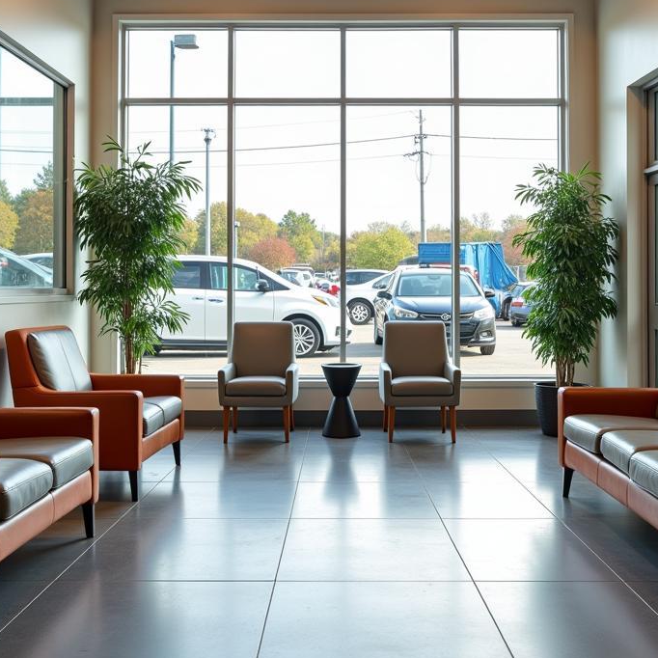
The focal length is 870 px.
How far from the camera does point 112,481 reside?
236 inches

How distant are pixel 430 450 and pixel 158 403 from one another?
7.42ft

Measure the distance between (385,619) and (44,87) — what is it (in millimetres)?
5287

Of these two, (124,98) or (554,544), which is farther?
(124,98)

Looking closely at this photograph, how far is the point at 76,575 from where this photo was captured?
3.97 meters

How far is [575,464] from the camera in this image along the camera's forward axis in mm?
5224

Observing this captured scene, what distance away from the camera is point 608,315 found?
7.42 m

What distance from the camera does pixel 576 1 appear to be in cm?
799

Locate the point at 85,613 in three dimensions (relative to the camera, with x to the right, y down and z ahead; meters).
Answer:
(-0.96, 1.11, 3.50)

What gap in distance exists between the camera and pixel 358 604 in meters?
3.56

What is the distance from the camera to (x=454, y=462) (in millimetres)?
6467

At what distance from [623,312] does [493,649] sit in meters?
4.92

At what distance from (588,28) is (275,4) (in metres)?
2.95

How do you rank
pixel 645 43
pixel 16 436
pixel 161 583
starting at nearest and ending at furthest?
pixel 161 583 → pixel 16 436 → pixel 645 43

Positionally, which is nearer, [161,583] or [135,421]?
[161,583]

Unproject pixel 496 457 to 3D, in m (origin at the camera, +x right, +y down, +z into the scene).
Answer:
(1.27, 0.98, 6.66)

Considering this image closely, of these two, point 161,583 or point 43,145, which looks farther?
point 43,145

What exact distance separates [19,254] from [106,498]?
2.00 m

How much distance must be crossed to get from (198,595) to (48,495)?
2.90ft

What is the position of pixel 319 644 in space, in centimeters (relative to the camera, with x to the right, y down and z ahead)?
(-3, 112, 316)

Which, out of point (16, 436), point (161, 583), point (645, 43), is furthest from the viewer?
point (645, 43)

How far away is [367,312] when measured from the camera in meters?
8.37

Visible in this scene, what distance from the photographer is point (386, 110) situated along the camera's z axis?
8.21 m
